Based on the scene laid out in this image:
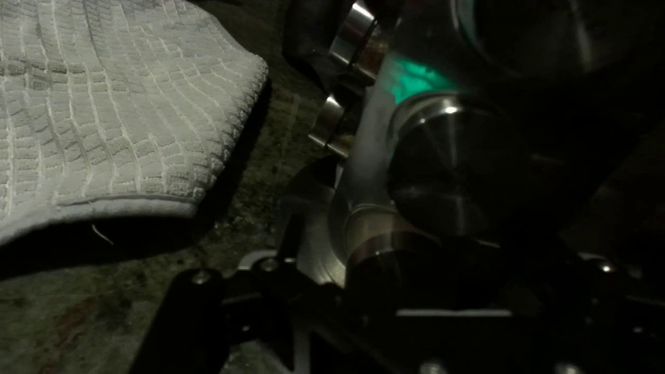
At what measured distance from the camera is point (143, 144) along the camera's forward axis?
0.24 m

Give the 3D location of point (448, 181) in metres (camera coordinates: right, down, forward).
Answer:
(0.036, -0.002, 0.121)

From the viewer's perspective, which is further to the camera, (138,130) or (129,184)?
(138,130)

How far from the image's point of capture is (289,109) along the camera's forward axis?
39.3 cm

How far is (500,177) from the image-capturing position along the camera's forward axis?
0.12 metres

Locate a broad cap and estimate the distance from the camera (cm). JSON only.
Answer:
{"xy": [446, 171], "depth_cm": 12.0}

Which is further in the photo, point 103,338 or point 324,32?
point 324,32

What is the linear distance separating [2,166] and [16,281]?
86mm

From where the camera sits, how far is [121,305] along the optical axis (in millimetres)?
187

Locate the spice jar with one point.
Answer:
(382,243)

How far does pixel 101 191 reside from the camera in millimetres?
197

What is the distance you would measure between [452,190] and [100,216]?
0.17 m

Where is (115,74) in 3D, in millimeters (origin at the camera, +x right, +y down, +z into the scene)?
(-191, -99, 331)

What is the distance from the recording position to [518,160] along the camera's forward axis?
118 mm

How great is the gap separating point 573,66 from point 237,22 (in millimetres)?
535

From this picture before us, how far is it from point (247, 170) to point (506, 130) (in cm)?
21.9

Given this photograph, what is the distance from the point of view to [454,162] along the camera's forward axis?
119 millimetres

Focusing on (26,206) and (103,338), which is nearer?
(103,338)

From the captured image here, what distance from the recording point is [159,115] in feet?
0.93
